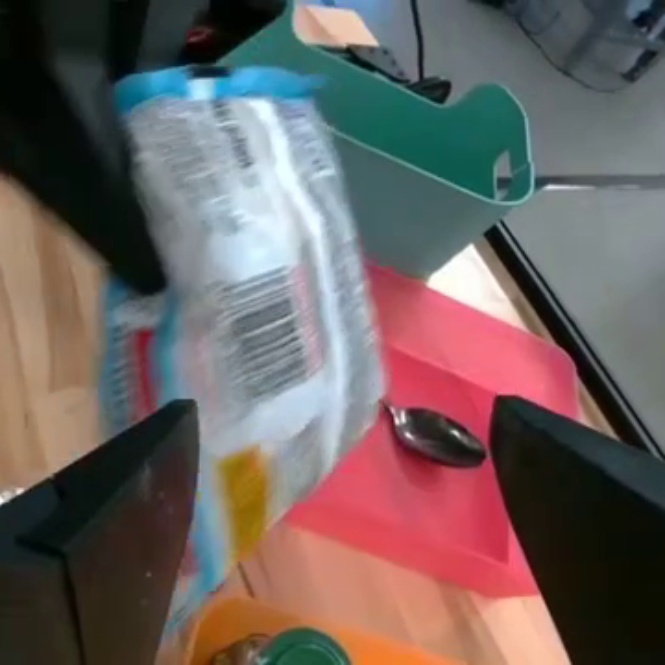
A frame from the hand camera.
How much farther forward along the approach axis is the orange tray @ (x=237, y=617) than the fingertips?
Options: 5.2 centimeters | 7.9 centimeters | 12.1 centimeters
12.1 centimeters
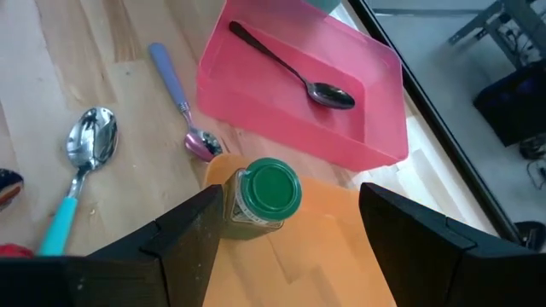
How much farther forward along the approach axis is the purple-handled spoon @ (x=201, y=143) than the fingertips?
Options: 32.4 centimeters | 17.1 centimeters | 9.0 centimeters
17.1 centimeters
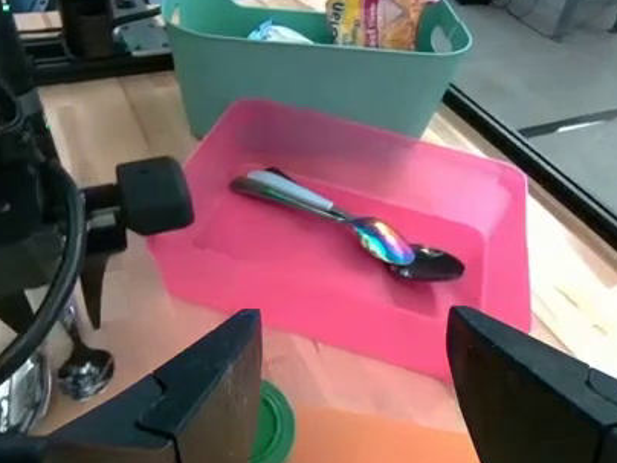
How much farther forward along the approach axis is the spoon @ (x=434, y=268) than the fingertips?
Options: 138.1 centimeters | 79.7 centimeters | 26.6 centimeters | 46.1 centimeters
26.6 centimeters
